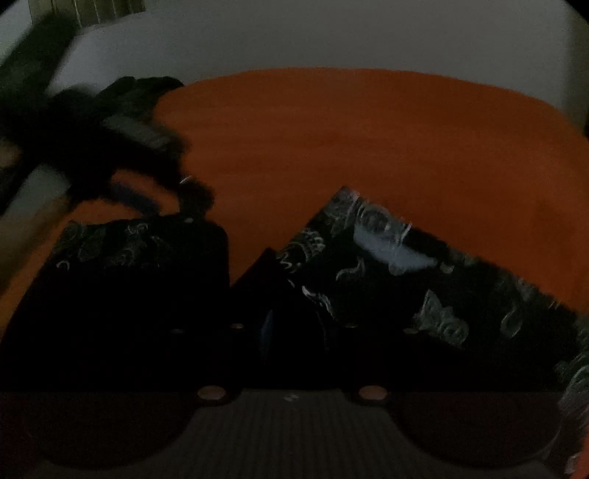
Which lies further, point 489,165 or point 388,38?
point 388,38

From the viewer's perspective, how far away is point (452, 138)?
0.332m

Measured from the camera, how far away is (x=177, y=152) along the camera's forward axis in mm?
171

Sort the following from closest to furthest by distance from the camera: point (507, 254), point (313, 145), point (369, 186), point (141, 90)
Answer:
1. point (507, 254)
2. point (369, 186)
3. point (313, 145)
4. point (141, 90)

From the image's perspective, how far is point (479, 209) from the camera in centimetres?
23.8

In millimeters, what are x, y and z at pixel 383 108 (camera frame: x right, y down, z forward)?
(147, -249, 411)

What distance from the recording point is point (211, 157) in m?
0.373

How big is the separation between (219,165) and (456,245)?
0.307 m

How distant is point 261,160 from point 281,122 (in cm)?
11.8

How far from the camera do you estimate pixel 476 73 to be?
24.79 inches

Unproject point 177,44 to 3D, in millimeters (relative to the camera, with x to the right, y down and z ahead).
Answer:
(-459, -798, 746)

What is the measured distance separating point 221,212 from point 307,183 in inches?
3.89

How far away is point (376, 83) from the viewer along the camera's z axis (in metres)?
0.505

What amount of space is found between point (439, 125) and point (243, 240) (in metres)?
0.350

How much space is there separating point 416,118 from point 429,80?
10.94 inches

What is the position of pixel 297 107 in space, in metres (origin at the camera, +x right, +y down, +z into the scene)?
(-0.001, -0.265, 0.450)

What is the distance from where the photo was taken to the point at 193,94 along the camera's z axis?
639 mm

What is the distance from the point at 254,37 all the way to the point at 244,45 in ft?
0.158

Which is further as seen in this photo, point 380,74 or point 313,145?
point 380,74

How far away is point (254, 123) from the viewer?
1.400 ft

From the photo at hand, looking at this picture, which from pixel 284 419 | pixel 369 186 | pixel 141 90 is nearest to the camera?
pixel 284 419

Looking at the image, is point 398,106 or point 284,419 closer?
point 284,419

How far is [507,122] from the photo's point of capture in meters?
0.365
